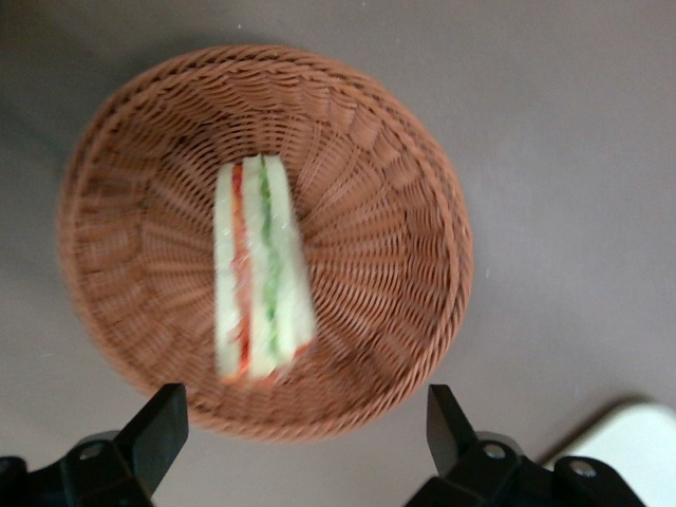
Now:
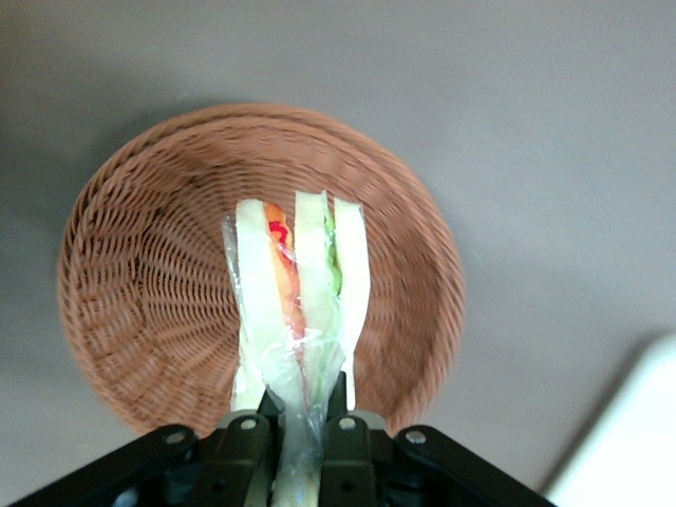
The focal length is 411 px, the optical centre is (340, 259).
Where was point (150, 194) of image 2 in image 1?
[179, 120]
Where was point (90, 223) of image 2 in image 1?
[111, 132]
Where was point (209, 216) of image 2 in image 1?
[234, 158]
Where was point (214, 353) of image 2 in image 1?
[203, 297]
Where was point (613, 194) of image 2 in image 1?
[638, 246]
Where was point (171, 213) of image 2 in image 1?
[195, 146]
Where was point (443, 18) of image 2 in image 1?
[525, 19]
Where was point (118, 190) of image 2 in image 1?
[149, 106]
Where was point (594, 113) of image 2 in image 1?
[645, 159]
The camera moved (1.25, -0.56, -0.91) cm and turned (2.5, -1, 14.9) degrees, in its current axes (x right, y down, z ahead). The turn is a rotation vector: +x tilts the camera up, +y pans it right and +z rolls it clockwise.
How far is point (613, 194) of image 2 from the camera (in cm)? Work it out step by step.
Match in image 1: (638, 246)
Lens distortion: small
With the camera's turn undone = (638, 246) rotated by (-2.5, 1, -14.9) degrees = (636, 186)
Shift in x = 636 - 613 = 23 px
Pixels from centre = 636 - 340 = 296 px
Depth = (focal length · move right - pixels from centre · move ahead) / shift = (411 · 1.25 - 296 · (-0.91)) / 23 = (513.75 - (-269.36)) / 23 = 783.11 / 23 = 34.0 cm
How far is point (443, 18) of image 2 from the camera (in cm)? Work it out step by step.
Match in image 1: (525, 19)
Lens distortion: small
With the camera's turn undone = (525, 19) rotated by (-2.5, 1, -14.9) degrees = (464, 2)
Shift in x = 464 - 443 = 21 px
Pixels from centre = 464 - 340 = 124 px
Depth = (focal length · move right - pixels from centre · move ahead) / shift = (411 · 1.25 - 124 · (-0.91)) / 21 = (513.75 - (-112.84)) / 21 = 626.59 / 21 = 29.8 cm
